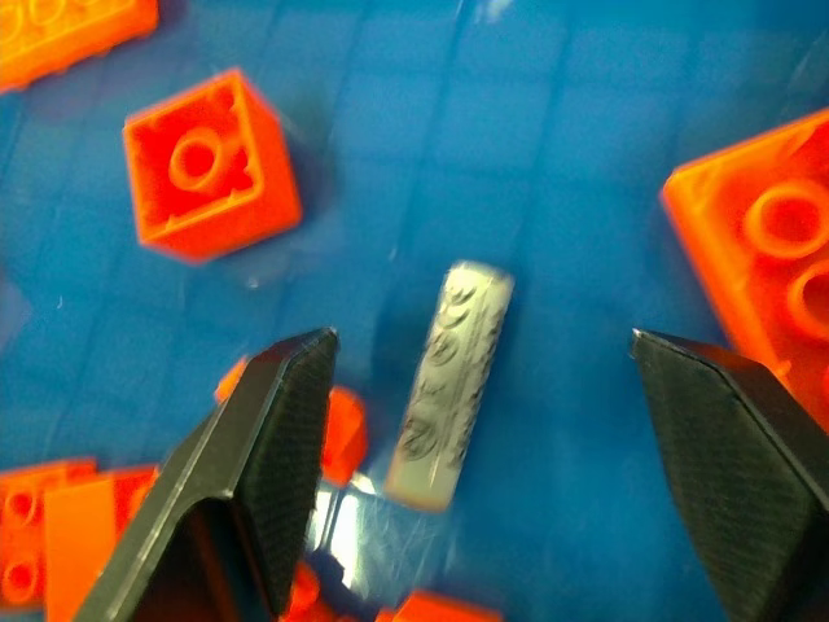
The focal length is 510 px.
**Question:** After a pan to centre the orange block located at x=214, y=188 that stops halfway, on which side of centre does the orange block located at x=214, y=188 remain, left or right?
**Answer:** Left.

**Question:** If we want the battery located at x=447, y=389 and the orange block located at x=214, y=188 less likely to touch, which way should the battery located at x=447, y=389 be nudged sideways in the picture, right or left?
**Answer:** Right.

